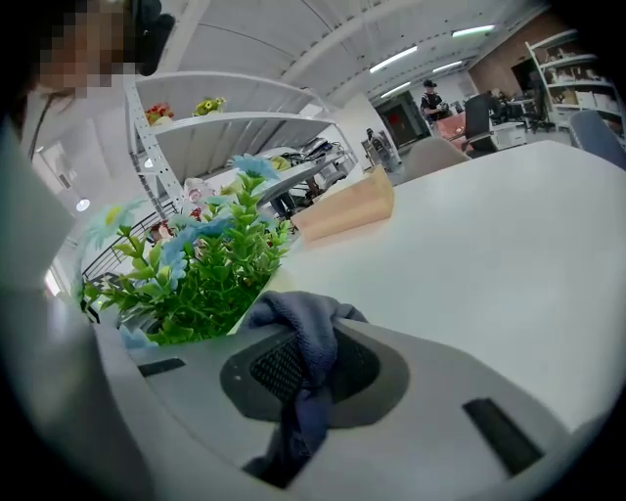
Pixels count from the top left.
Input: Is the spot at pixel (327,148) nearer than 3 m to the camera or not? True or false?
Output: True.
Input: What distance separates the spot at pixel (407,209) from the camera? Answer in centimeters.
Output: 23.6 cm.
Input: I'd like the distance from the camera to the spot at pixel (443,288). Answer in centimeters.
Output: 9.8 cm.
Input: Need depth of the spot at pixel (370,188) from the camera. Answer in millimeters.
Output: 235 mm.
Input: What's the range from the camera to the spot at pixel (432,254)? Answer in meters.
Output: 0.131 m.
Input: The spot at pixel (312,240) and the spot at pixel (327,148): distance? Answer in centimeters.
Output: 133.5 cm.
